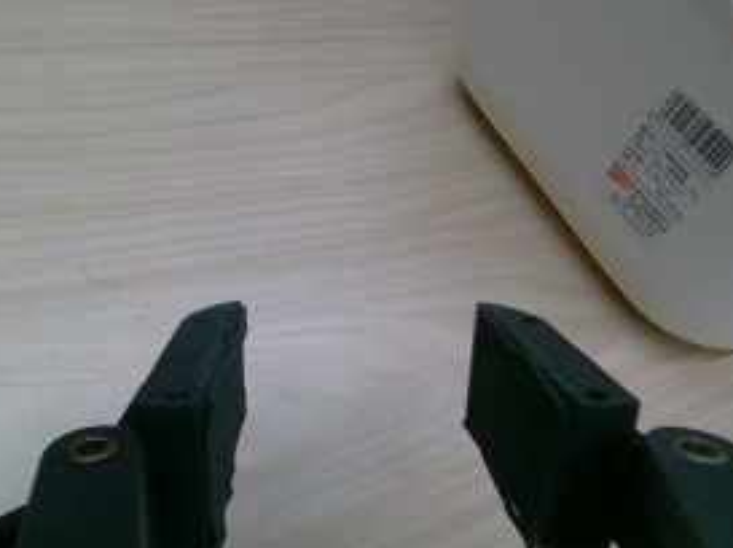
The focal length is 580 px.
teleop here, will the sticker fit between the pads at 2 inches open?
yes

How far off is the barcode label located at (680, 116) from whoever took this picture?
6 inches

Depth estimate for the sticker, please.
6 inches

